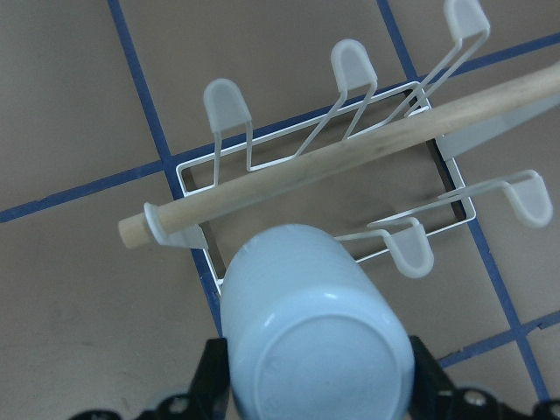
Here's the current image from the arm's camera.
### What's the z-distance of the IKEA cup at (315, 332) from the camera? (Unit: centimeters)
about 12.9 centimeters

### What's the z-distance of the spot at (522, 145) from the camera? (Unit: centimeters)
about 36.6 centimeters

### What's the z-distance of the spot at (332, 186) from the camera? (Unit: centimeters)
about 35.6 centimeters

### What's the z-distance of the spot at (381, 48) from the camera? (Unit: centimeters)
about 37.1 centimeters

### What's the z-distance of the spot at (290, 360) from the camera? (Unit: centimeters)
about 12.8 centimeters

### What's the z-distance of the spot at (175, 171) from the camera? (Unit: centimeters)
about 35.1 centimeters

